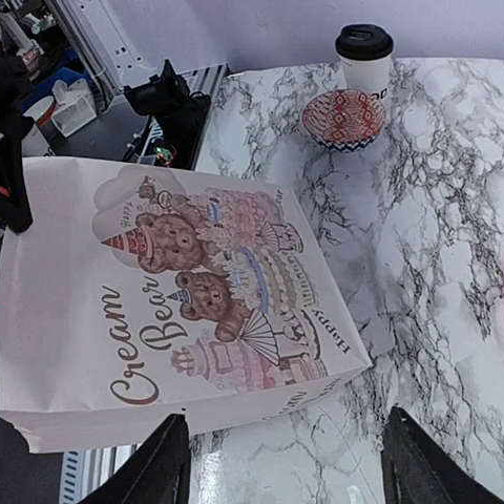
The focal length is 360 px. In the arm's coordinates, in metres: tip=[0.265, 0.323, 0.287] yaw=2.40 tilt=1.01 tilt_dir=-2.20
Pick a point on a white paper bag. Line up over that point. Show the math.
White paper bag: at (161, 291)
Going straight down, the gripper lands at: (331, 443)
Offset right in the image ≈ -0.103 m
Offset up in the image ≈ 0.097 m
Image right, in the arm's axes = (cos(yaw), sin(yaw)) = (cos(2.40), sin(2.40)) = (-0.737, 0.675)
Image up, in the arm's axes = (-sin(yaw), cos(yaw)) = (-0.675, -0.737)
Move = offset right × image right + offset up × image up = -0.103 × (-0.737, 0.675) + 0.097 × (-0.675, -0.737) = (0.010, -0.141) m
New position = tip + move = (0.265, 0.323) + (0.010, -0.141) = (0.275, 0.182) m
Length of the move = √(0.010² + (-0.141)²) = 0.141 m
Lined up to begin with (within 0.02 m)? 0.141 ≥ 0.02, so no
